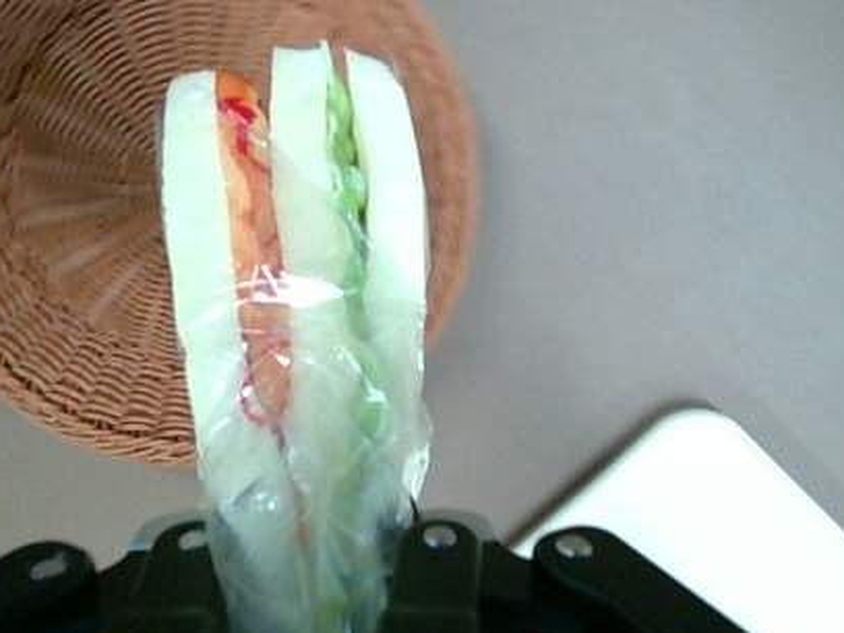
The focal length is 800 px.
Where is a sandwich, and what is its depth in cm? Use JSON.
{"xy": [296, 323], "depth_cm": 13.3}
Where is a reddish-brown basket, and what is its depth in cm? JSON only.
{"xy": [38, 176], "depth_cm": 43.4}
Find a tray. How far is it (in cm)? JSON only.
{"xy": [780, 574], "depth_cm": 47.8}
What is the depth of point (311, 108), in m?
0.164
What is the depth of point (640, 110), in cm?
43.2
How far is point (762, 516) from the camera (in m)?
0.471
